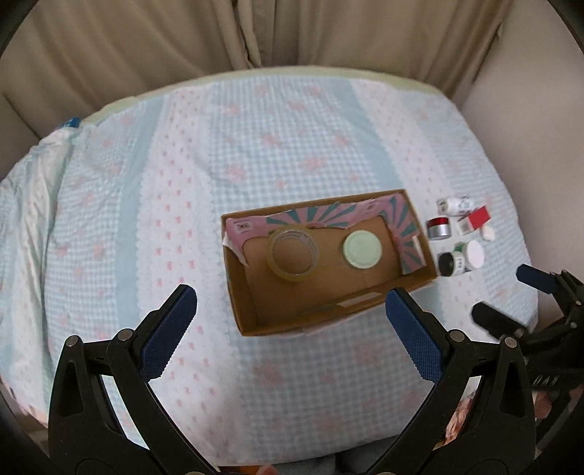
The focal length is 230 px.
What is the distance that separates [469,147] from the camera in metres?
0.571

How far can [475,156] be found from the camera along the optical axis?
1.826 feet

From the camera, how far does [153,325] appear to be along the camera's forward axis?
7.0cm

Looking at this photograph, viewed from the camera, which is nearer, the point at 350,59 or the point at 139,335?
the point at 139,335

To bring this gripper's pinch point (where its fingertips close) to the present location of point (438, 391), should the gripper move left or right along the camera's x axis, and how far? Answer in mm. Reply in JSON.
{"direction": "right", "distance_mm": 42}

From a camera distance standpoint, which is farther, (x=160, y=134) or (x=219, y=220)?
(x=160, y=134)

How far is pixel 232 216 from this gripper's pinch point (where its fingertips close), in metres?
0.211

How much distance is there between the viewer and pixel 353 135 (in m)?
0.517

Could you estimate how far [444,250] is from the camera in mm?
428

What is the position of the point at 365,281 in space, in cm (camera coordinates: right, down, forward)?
(13.1, 10.4, 38.8)

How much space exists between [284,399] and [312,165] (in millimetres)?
460

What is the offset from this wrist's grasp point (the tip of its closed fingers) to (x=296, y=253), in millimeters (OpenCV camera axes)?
(6, 17, 265)

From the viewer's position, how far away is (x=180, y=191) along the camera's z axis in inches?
16.71

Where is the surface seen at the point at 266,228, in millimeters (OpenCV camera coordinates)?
(-43, 6, 363)

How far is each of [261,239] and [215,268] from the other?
0.098 metres

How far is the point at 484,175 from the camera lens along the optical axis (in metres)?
0.530

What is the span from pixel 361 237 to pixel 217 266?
0.841ft

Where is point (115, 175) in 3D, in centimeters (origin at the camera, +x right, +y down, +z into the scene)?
(-44.1, -12.1, 42.5)

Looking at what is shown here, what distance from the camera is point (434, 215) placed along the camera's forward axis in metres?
0.456

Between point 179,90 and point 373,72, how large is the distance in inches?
26.43

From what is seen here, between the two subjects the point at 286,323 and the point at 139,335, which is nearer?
the point at 139,335

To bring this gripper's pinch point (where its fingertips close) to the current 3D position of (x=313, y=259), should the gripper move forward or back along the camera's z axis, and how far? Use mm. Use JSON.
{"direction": "forward", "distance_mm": 249}

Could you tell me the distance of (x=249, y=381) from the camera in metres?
0.305

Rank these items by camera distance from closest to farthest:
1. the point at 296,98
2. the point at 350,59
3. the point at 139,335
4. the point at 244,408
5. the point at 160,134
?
the point at 139,335, the point at 244,408, the point at 160,134, the point at 296,98, the point at 350,59

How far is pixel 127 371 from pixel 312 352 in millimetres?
345

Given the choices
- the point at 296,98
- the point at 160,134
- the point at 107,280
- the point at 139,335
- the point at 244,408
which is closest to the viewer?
the point at 139,335

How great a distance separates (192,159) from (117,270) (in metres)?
0.292
